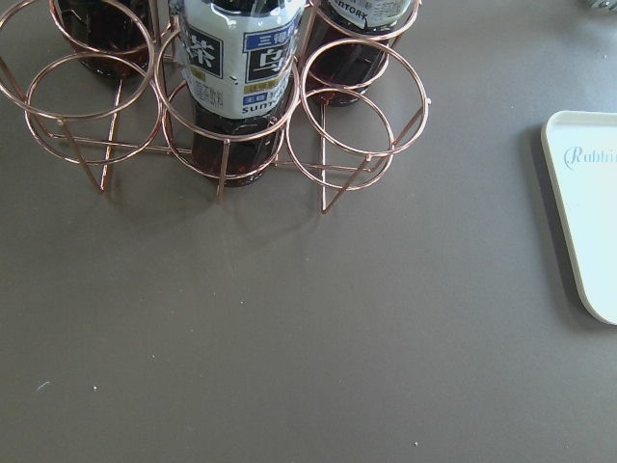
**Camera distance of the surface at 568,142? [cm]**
Around 47.1 cm.

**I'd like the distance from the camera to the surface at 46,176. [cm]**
The camera is 34.0 cm from the surface at 46,176.

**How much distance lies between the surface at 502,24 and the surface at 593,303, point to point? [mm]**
roughly 312 mm

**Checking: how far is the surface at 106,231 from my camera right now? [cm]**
Close to 33.9 cm.

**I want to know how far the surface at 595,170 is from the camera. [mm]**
I'd say 470 mm.

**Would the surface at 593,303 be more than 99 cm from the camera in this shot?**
No.

